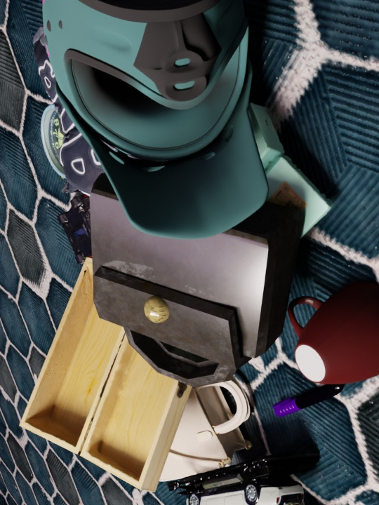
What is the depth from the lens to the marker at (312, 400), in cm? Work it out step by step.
Edge pixels: (274, 412), (344, 385)
Real span across the line of sight ~ 8.4 cm
Apparent span = sqrt((344 - 274)**2 + (412 - 385)**2) = 75 px
Focal length ~ 640 px
Depth = focal length * real span / apparent span = 640 * 8.4 / 75 = 71.7 cm
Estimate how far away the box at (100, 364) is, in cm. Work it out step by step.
Edge pixels: (91, 260), (24, 429)
Real span across the line of sight ~ 23.4 cm
Apparent span = sqrt((91 - 24)**2 + (429 - 260)**2) = 182 px
Depth = focal length * real span / apparent span = 640 * 23.4 / 182 = 82.3 cm
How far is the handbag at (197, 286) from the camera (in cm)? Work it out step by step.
Edge pixels: (92, 281), (292, 281)
Real span across the line of sight ~ 19.1 cm
Apparent span = 292 - 92 = 200 px
Depth = focal length * real span / apparent span = 640 * 19.1 / 200 = 61.1 cm
